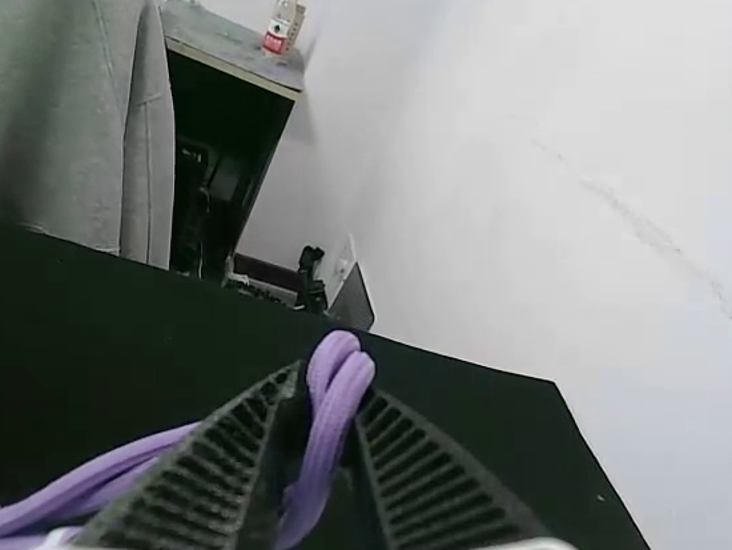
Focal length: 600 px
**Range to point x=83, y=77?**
Approximately 662 millimeters.

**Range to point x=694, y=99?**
Approximately 769 millimeters.

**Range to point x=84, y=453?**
Approximately 404 millimeters.

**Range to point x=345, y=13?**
Approximately 1860 millimeters.

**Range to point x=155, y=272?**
Approximately 606 millimeters.

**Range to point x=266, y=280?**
Approximately 2234 millimeters.

